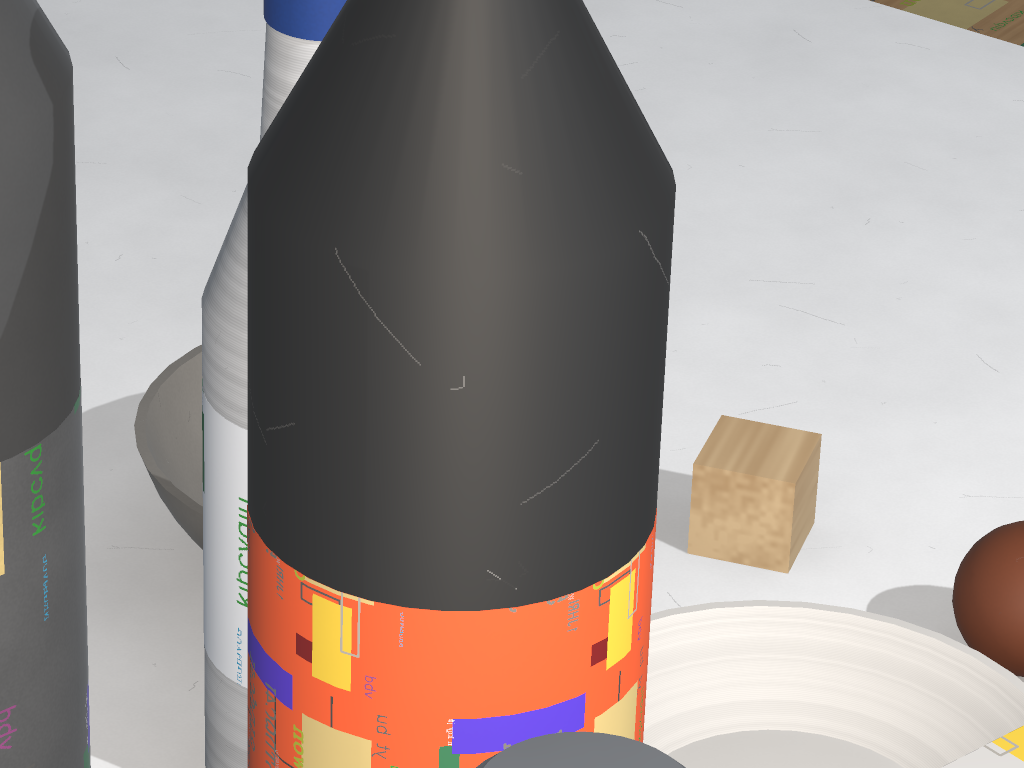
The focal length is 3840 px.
| pixel x=196, y=306 distance from the cube at pixel x=754, y=493 | 8.9 inches |
| the cube at pixel x=754, y=493 camera range | 42.9 inches |
| pixel x=196, y=306 depth from viewpoint | 48.3 inches |
